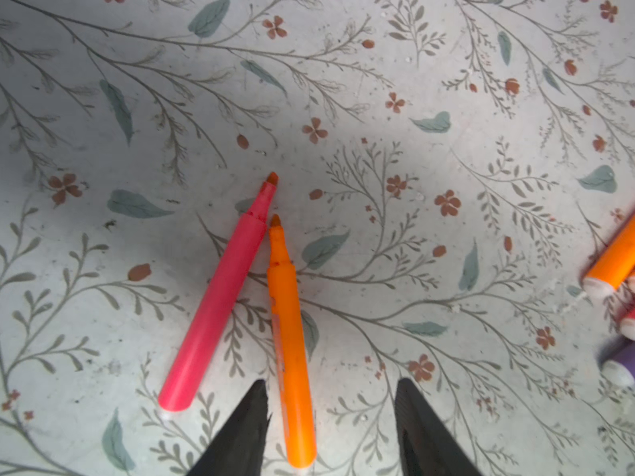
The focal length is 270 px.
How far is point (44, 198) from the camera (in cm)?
13.5
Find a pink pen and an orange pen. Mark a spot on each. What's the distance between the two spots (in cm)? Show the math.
Pink pen: pixel (208, 325), depth ≈ 13.2 cm
Orange pen: pixel (283, 281), depth ≈ 13.8 cm
Difference in the image plane ≈ 4.0 cm
Depth difference = 13.8 − 13.2 = 0.6 cm
Total distance = √(difference in the image plane² + depth difference²) = √(4.0² + 0.6²) = 4.0 cm
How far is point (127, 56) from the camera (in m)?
0.146
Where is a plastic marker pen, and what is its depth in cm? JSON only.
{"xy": [631, 244], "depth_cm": 17.9}
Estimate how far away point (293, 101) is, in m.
0.160
